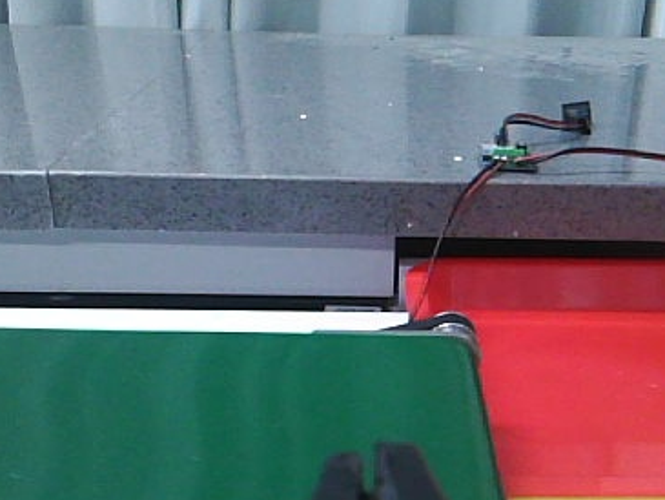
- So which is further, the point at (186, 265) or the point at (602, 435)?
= point at (186, 265)
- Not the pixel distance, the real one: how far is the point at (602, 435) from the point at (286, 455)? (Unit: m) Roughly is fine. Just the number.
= 0.21
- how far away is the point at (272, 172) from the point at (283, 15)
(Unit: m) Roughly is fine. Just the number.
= 0.62
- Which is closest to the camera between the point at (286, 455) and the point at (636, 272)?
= point at (286, 455)
